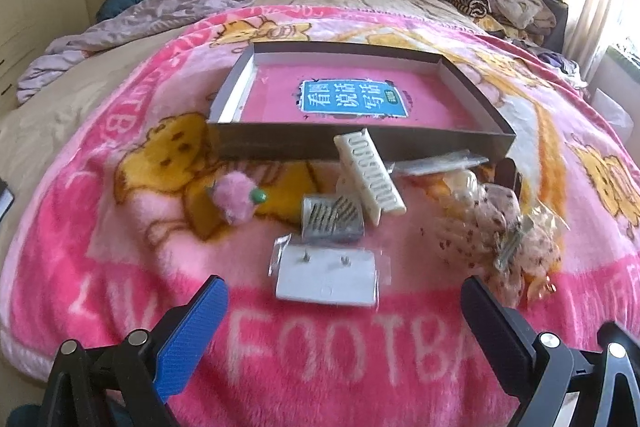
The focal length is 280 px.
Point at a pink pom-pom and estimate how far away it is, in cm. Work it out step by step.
Pixel: (231, 193)
Endpoints: (222, 176), (252, 217)
Size in pixels = √((252 − 222)² + (217 − 176)²) = 51 px
Real size ≈ 3.6 cm
Distance from the camera = focal length × real size / size in pixels = 280 × 3.6 / 51 = 19.8 cm
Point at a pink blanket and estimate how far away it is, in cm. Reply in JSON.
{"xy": [118, 237], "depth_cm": 18.3}
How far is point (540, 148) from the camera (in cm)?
31.4
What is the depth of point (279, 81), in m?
0.347
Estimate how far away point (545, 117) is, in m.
0.389
